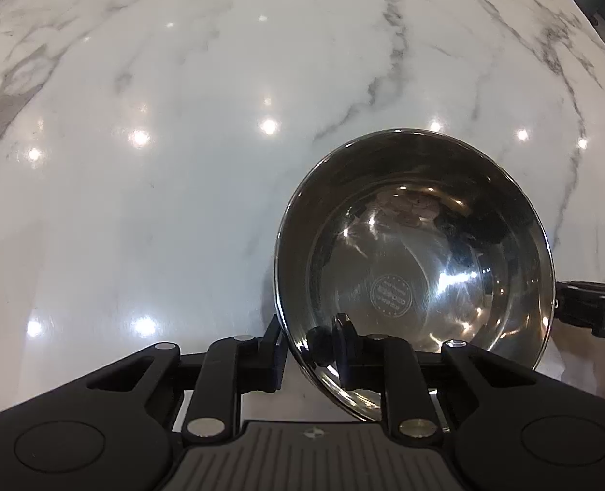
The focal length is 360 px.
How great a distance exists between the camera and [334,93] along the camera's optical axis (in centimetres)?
24.0

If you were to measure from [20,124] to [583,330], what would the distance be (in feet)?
1.540

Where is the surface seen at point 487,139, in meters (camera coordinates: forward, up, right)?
(0.247, 0.082, 0.144)

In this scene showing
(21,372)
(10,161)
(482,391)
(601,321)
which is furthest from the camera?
(10,161)

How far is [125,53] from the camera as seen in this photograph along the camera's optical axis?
0.769ft

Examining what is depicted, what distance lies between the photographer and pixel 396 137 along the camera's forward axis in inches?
6.23

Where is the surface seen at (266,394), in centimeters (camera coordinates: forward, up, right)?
(18.2, -8.0, -2.0)

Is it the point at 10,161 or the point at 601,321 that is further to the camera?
the point at 10,161

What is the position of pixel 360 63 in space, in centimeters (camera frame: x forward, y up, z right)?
(25.2, 14.1, 4.4)

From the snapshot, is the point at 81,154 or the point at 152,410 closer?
the point at 152,410

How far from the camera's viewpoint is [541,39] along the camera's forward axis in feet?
1.010

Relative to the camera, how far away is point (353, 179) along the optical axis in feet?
0.538

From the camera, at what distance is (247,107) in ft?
0.753

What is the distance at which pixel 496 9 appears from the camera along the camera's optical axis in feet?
1.017

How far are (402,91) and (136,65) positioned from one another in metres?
0.206

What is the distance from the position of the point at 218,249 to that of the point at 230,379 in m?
0.128

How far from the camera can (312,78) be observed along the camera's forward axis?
0.795 feet

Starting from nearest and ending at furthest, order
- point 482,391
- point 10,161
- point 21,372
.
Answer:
point 482,391 < point 21,372 < point 10,161

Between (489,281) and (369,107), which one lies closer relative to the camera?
(489,281)

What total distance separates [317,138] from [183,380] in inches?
7.07

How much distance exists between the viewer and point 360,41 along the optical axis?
26.0cm

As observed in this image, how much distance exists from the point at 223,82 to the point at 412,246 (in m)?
0.171

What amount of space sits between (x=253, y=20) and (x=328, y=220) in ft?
0.669
